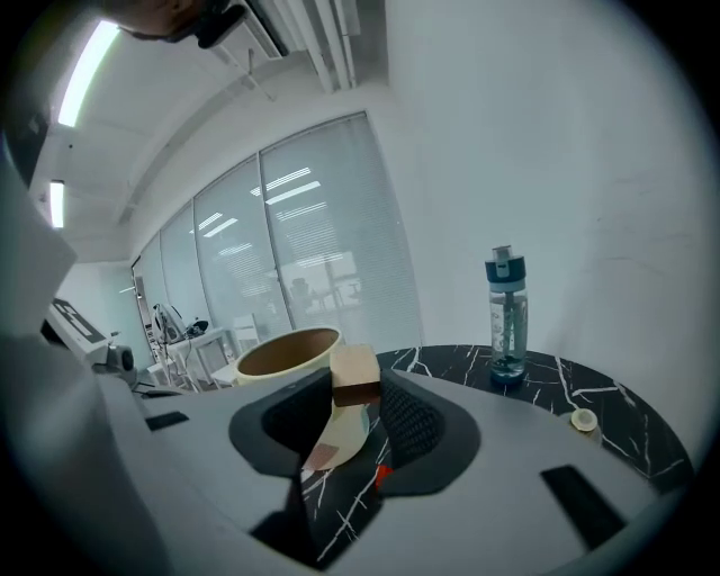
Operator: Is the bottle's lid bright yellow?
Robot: No, it's dark blue-teal.
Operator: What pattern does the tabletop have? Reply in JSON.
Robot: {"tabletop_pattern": "black marble with white veins"}
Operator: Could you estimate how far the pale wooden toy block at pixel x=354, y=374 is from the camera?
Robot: Maybe 0.10 metres.
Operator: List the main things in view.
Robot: Bottle, block, round bin, table, gripper, glass partition, chairs
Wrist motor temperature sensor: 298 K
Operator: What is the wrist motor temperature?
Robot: The wrist motor temperature is 298 K.
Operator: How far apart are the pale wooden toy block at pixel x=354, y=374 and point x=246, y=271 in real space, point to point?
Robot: I get 1.71 metres.
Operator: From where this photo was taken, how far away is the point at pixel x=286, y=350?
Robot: 0.32 metres or so.
